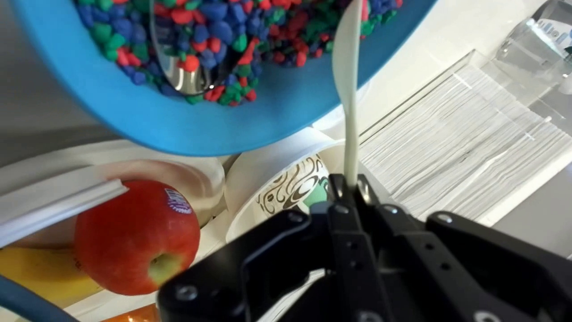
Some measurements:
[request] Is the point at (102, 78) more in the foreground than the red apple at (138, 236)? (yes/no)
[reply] Yes.
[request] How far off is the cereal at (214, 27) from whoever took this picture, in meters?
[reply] 0.121
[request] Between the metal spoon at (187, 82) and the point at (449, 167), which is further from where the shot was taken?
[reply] point at (449, 167)
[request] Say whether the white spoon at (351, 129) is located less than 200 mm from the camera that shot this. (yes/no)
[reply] Yes.
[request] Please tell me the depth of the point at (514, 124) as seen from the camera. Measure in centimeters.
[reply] 45.3
